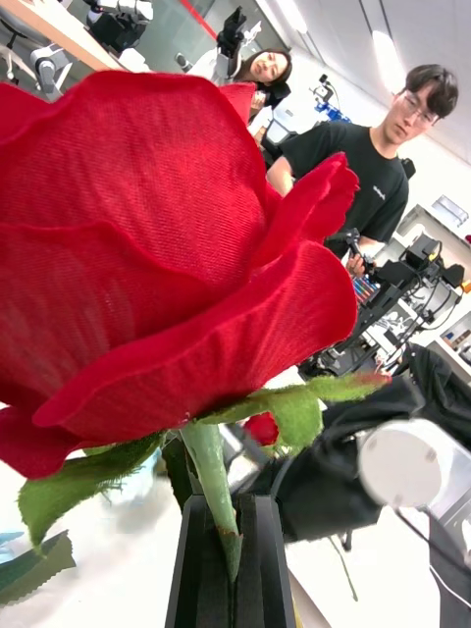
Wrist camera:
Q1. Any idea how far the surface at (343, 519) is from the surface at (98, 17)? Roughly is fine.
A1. 3.39 m

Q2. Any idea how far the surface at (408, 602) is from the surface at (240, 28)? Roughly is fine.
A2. 2.13 m

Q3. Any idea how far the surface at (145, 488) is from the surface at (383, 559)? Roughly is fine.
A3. 0.48 m

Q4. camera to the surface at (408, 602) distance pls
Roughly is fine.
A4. 0.67 m

